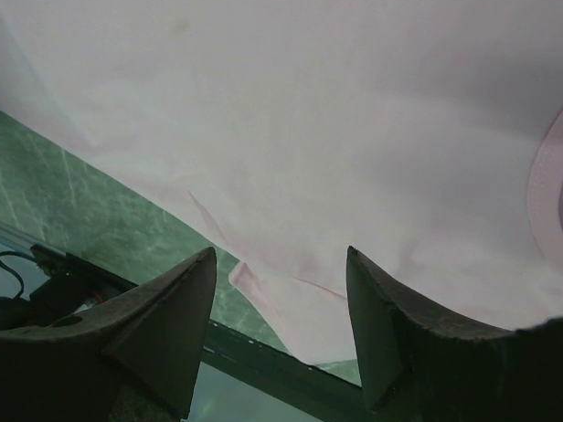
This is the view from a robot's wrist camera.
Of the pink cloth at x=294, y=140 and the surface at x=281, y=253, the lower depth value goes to the pink cloth at x=294, y=140.
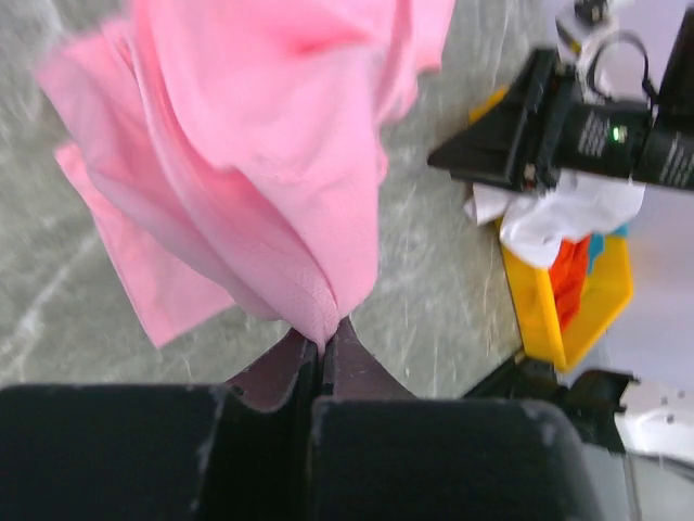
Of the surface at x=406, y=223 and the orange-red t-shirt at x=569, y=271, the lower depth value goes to the surface at x=406, y=223.
